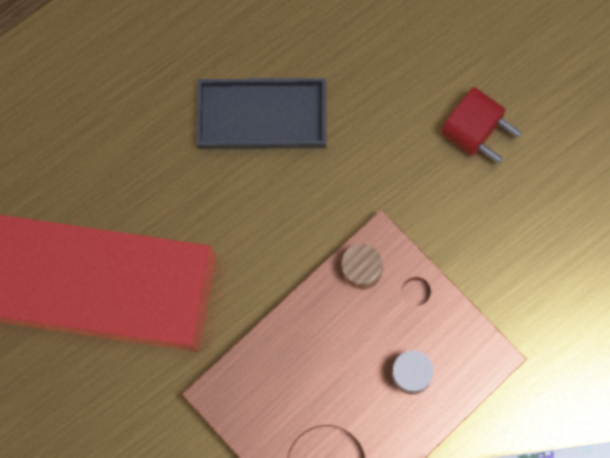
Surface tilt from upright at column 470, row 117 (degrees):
90
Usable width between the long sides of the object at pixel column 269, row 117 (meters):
0.04
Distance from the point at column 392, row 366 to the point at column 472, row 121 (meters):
0.15
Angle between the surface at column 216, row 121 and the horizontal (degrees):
0
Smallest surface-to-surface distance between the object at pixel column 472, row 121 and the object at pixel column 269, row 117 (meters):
0.07
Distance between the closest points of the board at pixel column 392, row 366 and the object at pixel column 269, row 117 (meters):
0.05
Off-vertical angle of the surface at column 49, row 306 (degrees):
90
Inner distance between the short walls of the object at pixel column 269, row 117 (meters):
0.07
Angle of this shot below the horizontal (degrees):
78
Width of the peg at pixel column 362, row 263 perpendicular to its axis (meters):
0.02
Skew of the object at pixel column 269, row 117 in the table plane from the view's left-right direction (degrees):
0
